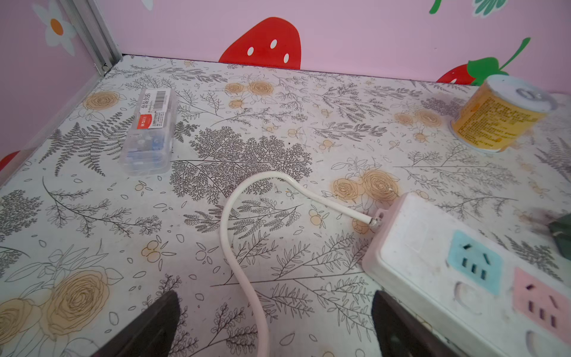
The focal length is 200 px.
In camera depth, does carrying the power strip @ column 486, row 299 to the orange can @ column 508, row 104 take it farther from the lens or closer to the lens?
farther

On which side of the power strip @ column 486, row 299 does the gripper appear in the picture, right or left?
left

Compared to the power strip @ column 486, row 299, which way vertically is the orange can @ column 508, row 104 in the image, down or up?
up

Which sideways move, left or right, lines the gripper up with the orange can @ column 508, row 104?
right

